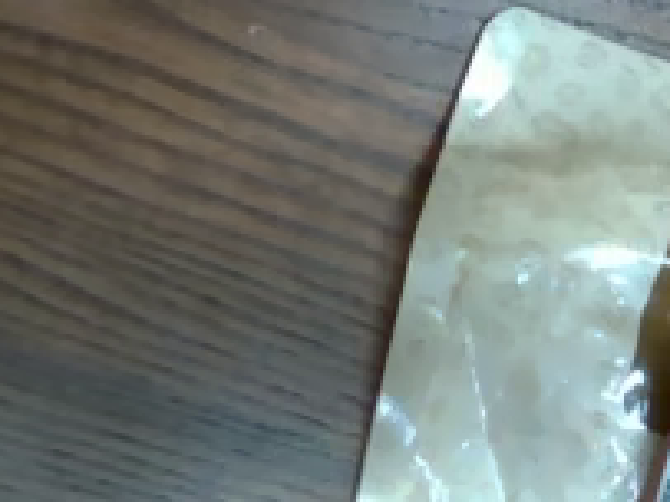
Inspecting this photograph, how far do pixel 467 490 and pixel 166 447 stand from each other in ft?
0.200

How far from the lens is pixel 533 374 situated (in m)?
0.199

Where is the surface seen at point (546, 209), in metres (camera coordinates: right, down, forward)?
(0.040, -0.008, 0.199)

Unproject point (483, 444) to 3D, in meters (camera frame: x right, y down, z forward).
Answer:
(0.029, 0.037, 0.204)

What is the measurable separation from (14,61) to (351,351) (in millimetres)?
82

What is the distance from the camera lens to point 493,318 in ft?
0.659

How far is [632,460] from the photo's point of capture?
195 mm

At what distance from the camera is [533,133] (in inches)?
7.88

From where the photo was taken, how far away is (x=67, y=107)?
0.199 metres

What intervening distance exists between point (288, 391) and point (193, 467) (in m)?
0.026

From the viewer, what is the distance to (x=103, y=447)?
217 mm

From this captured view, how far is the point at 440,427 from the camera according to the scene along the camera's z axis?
20.7cm

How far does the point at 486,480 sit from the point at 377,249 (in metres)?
0.049

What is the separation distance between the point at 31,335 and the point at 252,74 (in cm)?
6.6

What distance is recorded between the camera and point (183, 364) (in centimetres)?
21.3

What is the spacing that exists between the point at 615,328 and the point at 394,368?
4.3cm

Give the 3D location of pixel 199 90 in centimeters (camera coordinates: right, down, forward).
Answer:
(-2.4, -2.9, 19.8)

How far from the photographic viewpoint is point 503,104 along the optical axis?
0.199m
